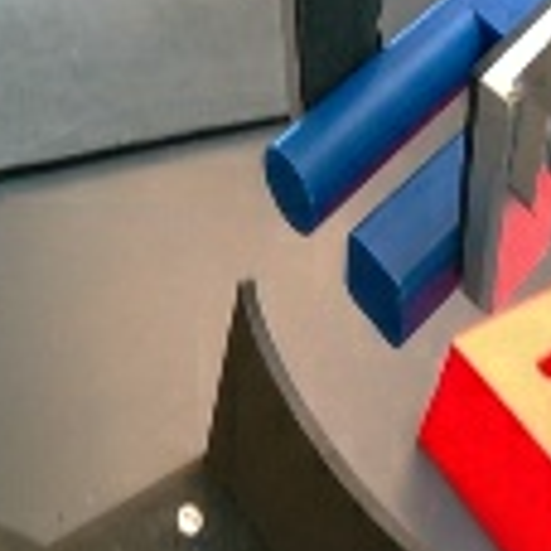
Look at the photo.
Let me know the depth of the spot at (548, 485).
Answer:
0.304 m.
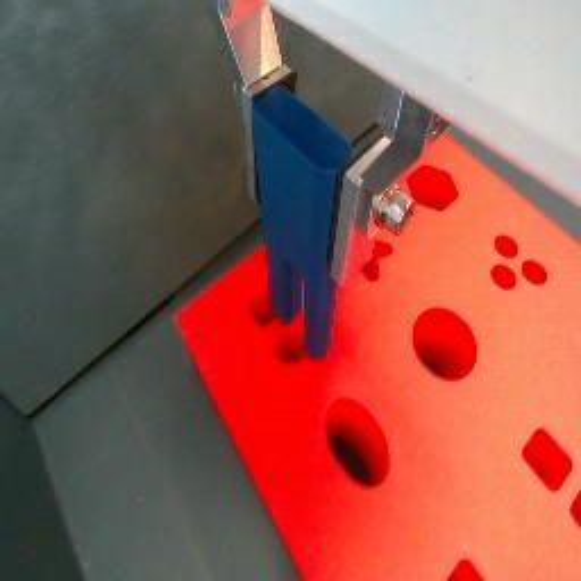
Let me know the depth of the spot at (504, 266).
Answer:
0.223 m.
